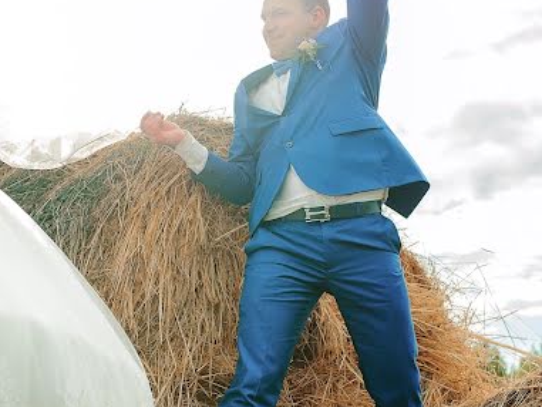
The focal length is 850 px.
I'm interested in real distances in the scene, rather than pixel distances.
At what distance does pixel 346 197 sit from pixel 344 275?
321 mm

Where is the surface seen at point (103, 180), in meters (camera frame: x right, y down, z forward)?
(-0.91, -0.13, 4.53)

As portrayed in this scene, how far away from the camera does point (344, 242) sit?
3.48m

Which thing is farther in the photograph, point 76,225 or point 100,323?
point 76,225

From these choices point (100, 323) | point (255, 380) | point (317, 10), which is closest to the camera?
point (100, 323)

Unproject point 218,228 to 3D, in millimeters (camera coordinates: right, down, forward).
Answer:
(-270, 127, 4320)

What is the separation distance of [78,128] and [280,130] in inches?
35.1

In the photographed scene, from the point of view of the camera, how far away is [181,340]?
13.3 ft

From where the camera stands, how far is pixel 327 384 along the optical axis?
14.1 ft

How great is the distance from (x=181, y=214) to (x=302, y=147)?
88 centimetres

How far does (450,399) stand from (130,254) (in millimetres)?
1960

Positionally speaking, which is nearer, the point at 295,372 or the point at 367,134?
the point at 367,134

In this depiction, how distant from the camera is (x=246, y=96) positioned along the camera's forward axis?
4065 millimetres

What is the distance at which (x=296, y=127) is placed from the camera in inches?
147

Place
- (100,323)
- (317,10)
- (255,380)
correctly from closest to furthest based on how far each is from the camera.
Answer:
1. (100,323)
2. (255,380)
3. (317,10)

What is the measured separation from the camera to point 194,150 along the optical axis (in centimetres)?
389

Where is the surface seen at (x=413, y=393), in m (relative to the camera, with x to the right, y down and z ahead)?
(0.57, 0.78, 3.60)

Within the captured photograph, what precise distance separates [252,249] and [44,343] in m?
1.57

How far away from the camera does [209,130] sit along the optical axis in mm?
4730

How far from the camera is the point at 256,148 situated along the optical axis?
401 cm

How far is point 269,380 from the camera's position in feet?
11.0

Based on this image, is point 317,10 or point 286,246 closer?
point 286,246

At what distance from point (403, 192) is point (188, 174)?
3.76 feet
